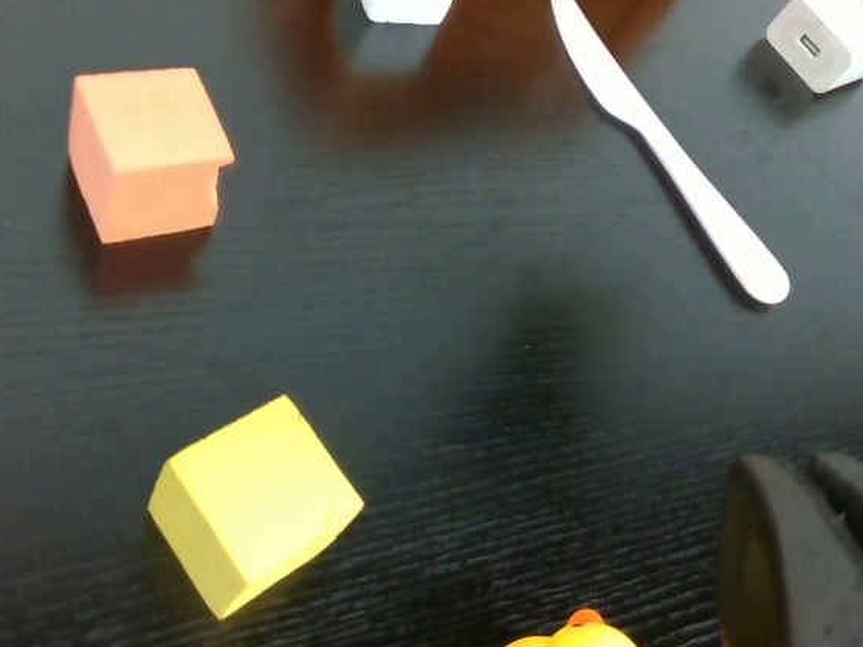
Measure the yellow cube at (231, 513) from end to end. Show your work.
Physical size ≈ 4.8 cm
Edges: (175, 552), (325, 450)
Size in pixels = √((325 - 175)² + (552 - 450)²) = 181 px
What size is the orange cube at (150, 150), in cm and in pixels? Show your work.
Physical size ≈ 5.1 cm
Edges: (137, 71), (164, 233)
Size in pixels = √((164 - 137)² + (233 - 71)²) = 164 px
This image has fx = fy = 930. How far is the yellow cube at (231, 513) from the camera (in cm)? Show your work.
Depth = focal length × physical size / size in pixels = 930 × 4.8 / 181 = 24.7 cm
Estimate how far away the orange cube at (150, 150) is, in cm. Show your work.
Depth = focal length × physical size / size in pixels = 930 × 5.1 / 164 = 28.9 cm
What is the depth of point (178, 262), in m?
0.303
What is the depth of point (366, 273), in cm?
32.8
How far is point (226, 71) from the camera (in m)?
0.357
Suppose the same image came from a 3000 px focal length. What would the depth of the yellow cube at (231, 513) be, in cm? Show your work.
Depth = focal length × physical size / size in pixels = 3000 × 4.8 / 181 = 79.6 cm
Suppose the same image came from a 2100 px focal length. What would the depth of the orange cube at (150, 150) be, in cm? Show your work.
Depth = focal length × physical size / size in pixels = 2100 × 5.1 / 164 = 65.3 cm
